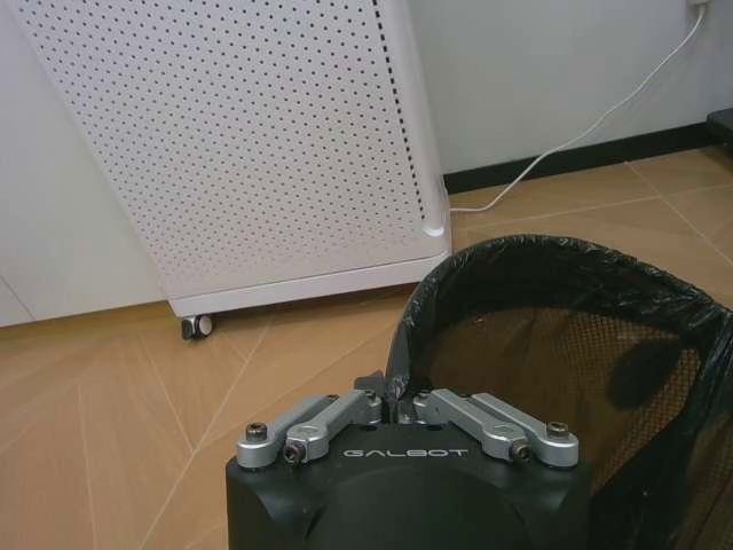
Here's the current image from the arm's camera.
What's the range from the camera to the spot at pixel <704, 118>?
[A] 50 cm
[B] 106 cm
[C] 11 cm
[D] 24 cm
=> [B]
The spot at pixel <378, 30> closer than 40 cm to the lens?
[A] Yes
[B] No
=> [B]
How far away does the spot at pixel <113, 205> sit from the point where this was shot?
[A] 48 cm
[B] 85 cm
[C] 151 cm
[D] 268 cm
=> [B]
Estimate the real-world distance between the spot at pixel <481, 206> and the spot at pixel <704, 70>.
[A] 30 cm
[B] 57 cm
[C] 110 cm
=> [B]
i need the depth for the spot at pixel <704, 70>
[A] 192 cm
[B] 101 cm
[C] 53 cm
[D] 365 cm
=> [B]
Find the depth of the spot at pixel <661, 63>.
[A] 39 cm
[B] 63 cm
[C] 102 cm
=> [C]
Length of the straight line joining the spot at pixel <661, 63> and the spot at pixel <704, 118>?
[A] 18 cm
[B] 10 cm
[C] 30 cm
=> [A]
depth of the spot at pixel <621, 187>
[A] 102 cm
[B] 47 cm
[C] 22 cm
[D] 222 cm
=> [A]
